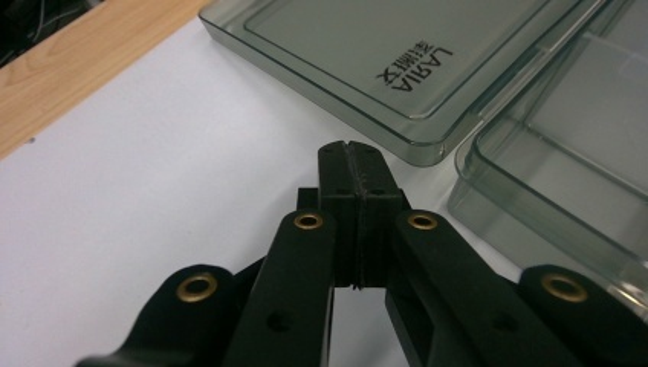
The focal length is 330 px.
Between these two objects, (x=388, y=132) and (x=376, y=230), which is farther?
(x=388, y=132)

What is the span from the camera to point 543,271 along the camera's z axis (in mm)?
62

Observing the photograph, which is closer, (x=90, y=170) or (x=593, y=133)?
(x=593, y=133)

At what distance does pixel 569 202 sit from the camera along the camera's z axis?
0.11m

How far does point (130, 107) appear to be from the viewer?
0.15 meters

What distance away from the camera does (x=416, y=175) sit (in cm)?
12.2

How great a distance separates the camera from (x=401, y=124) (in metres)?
0.11

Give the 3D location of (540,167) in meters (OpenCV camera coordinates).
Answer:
(0.076, -0.006, 0.116)

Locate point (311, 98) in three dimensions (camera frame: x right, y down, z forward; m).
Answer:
(-0.005, -0.036, 0.142)

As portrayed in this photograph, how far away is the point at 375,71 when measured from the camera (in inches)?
5.11

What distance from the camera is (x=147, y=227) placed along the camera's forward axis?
0.13 meters

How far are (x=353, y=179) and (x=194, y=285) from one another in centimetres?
4.6

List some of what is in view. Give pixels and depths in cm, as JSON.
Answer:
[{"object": "lid", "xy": [367, 52], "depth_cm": 13.8}, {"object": "box tray", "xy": [567, 161], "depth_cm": 11.6}]

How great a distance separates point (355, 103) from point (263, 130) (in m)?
0.04

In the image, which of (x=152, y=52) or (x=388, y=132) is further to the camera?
(x=152, y=52)

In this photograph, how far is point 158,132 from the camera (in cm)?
14.6

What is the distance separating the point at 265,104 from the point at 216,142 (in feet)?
0.09

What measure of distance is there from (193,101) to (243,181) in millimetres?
51
